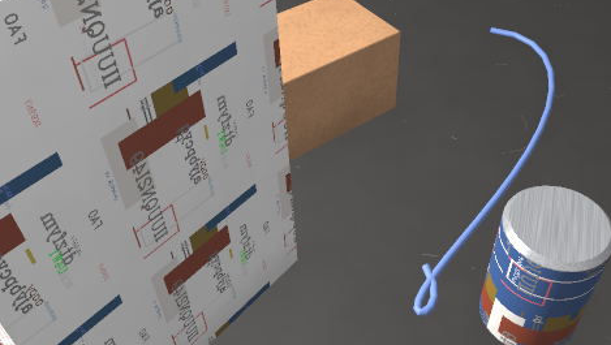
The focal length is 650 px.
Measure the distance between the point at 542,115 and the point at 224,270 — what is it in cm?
37.8

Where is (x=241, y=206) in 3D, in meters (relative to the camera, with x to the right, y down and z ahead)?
(-0.042, 0.023, 0.438)

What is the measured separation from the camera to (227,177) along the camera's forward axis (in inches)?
16.18

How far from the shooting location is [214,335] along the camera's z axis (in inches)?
19.23

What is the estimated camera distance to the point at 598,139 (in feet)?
2.06

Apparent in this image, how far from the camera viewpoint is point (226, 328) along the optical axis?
0.50 m

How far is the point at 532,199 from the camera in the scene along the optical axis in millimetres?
430

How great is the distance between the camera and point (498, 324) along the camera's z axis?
0.46m

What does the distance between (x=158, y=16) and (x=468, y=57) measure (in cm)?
49.6

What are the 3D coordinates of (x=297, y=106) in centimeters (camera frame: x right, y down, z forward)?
(-0.6, -5.9, 58.5)

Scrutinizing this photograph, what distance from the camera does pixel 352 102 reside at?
62.8 cm

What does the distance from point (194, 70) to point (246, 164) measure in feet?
0.30

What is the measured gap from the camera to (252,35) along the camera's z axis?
368 mm

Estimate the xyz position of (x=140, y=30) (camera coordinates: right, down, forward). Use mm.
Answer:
(-75, -65, 306)

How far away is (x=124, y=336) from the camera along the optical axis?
40.3 centimetres
